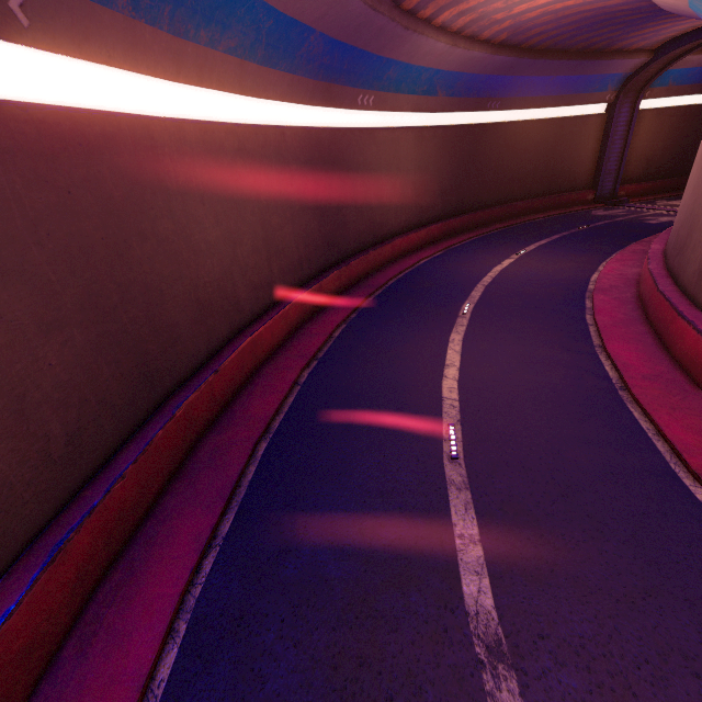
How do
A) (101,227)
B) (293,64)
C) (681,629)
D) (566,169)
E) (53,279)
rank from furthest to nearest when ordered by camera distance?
(566,169), (293,64), (101,227), (53,279), (681,629)

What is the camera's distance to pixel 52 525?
6043mm

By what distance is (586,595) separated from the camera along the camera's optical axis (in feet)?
18.5

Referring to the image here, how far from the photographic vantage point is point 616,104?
31.1 m

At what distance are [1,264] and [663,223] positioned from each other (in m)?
36.2

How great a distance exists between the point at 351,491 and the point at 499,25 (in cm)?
2490

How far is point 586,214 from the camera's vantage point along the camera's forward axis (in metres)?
31.4

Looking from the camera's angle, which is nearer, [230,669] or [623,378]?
[230,669]

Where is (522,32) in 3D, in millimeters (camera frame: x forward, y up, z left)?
(20625, 18724, -10087)

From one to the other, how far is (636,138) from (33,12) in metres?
45.6

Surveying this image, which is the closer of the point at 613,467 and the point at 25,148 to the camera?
the point at 25,148

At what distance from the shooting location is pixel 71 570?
5.86m

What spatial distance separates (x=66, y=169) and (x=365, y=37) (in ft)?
44.2

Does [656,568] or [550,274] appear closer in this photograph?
[656,568]

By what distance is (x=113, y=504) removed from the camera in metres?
6.73

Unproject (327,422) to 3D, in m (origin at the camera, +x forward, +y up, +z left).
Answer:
(9.89, -2.02, 0.66)

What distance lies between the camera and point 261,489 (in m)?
8.06

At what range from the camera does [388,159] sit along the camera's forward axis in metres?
21.6

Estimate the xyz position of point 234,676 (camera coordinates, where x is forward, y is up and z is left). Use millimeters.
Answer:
(5145, -4767, 1712)

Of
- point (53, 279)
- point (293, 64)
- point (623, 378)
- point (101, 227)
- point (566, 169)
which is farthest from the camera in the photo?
point (566, 169)

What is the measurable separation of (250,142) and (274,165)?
152cm

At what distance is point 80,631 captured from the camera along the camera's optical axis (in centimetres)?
573

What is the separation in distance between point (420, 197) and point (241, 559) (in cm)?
2493
